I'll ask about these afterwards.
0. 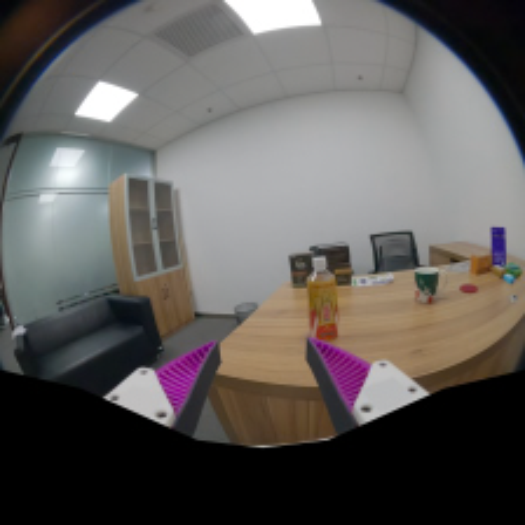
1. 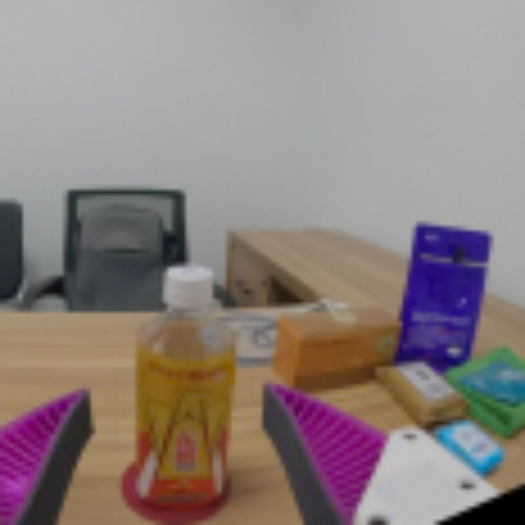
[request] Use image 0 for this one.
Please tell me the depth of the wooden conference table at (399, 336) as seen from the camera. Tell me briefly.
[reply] Approximately 35.1 centimetres.
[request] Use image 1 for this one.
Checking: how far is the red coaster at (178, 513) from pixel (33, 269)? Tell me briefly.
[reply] Best guess: 166.4 centimetres.
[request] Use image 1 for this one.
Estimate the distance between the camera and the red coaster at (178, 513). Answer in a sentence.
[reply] It's about 26.9 centimetres away.
